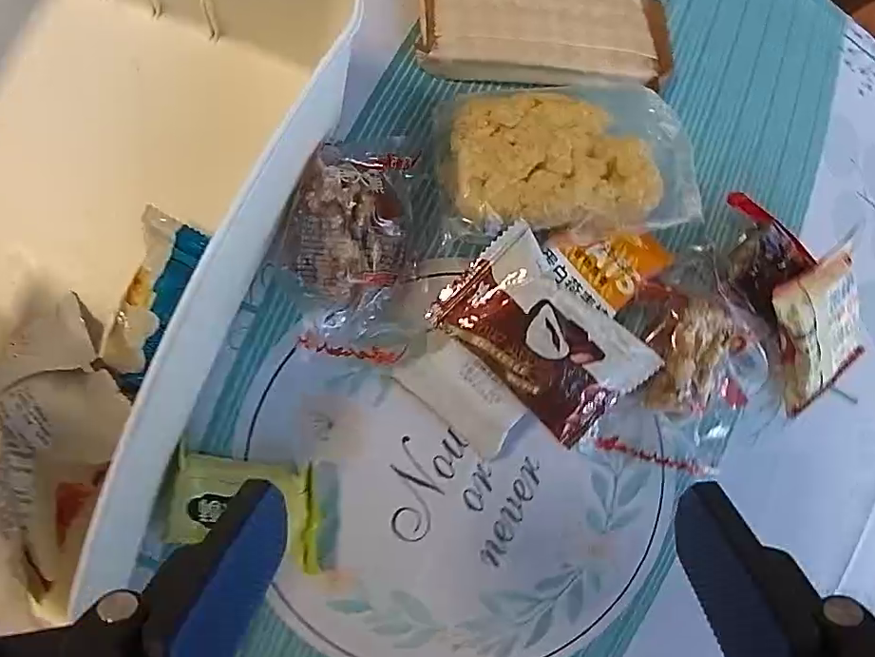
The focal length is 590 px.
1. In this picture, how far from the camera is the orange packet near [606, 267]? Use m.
0.245 metres
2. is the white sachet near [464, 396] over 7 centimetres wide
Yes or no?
no
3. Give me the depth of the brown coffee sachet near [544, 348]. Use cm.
22.2 centimetres
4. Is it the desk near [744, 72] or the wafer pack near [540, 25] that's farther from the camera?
the desk
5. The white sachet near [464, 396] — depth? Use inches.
9.2 inches
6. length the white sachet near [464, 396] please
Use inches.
1.9 inches
